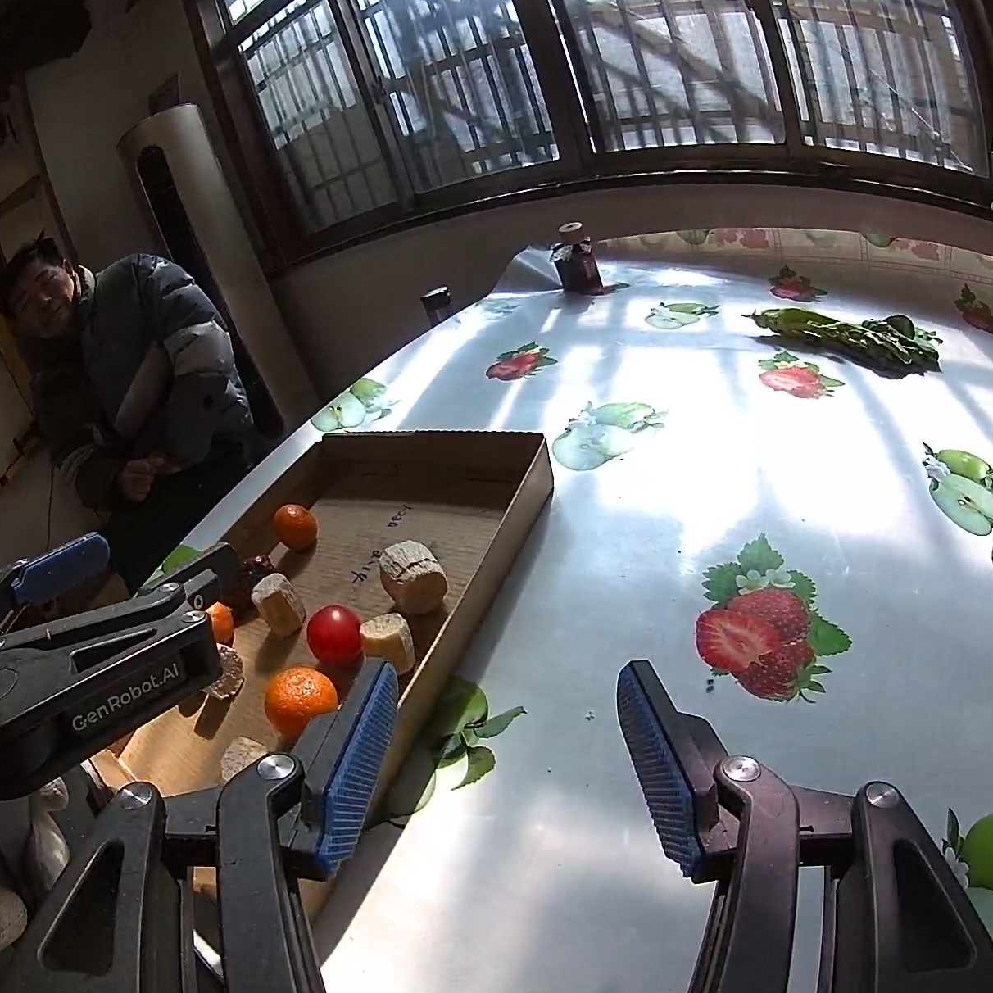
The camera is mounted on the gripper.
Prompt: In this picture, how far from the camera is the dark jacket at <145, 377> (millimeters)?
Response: It's 816 mm away.

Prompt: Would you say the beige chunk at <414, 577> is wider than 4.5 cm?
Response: No.

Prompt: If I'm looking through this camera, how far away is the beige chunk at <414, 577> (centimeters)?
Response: It's about 24.2 cm away.

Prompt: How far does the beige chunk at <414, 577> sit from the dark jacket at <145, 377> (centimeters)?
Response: 97.7 cm or so.

